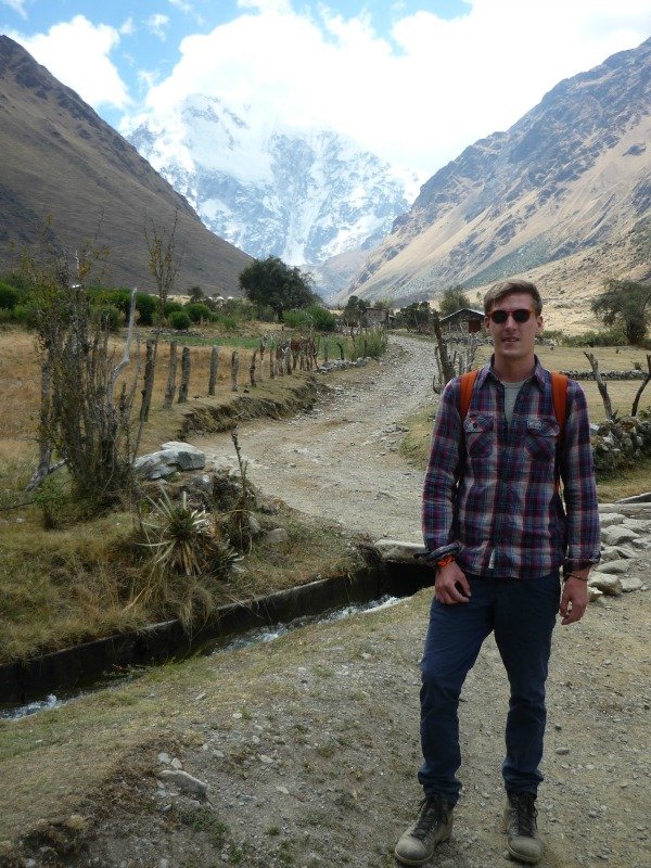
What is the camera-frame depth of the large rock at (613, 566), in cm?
720.3
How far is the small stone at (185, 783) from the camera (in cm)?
322.1
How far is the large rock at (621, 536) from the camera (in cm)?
803.9
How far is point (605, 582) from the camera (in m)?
6.695
